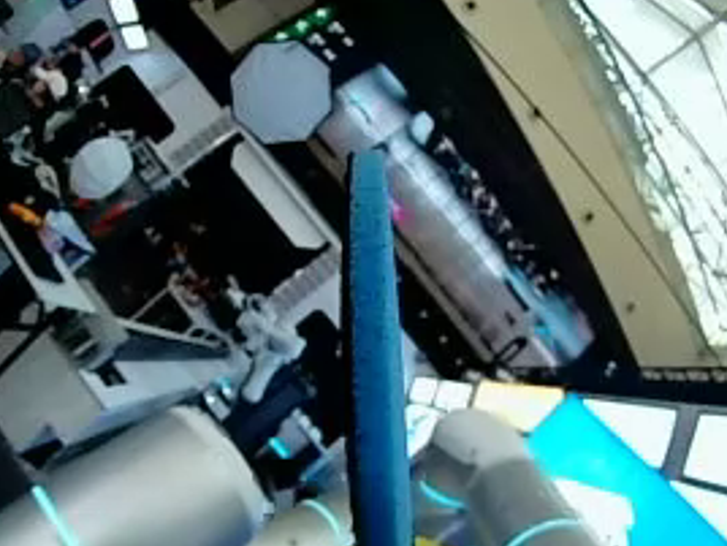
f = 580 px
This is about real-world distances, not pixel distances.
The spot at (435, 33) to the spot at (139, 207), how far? 3.70 m
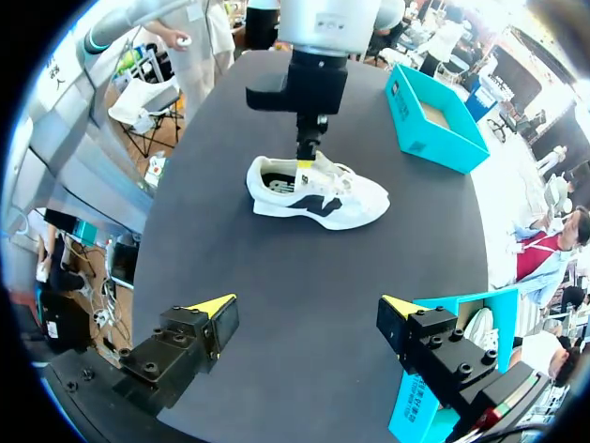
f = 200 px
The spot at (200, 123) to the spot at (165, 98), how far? 1.17 m
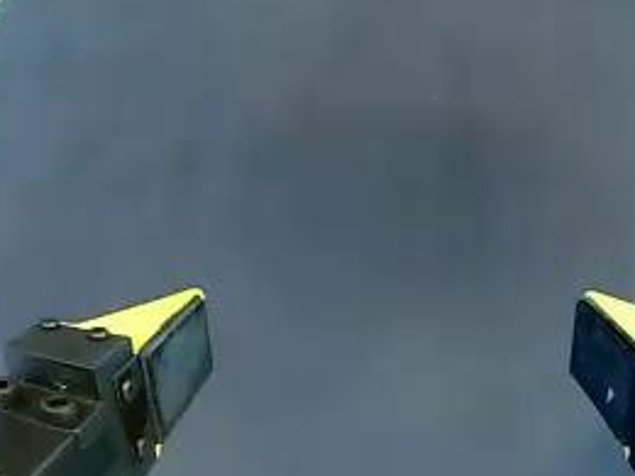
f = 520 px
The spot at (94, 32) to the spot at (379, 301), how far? 0.33 m
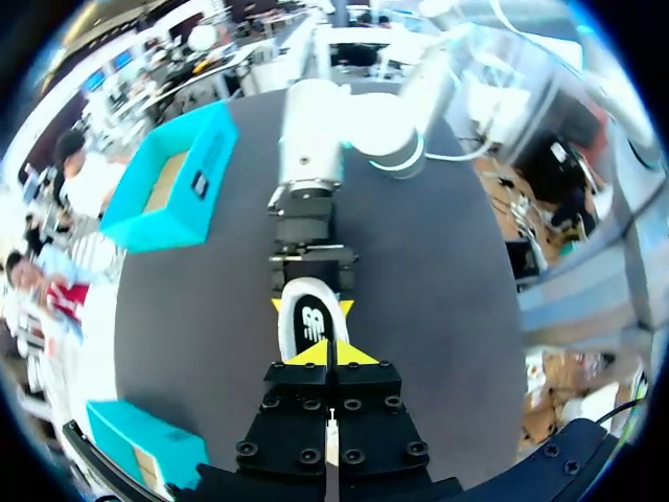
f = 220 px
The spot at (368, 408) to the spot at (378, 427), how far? 0.01 m
